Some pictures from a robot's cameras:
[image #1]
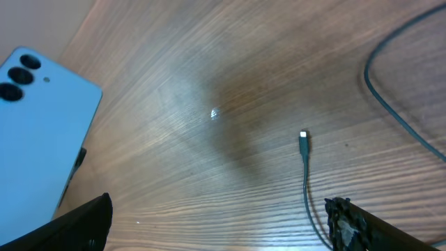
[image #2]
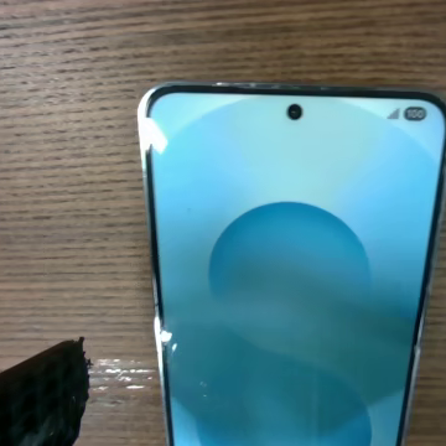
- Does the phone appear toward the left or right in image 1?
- left
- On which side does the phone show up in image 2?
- right
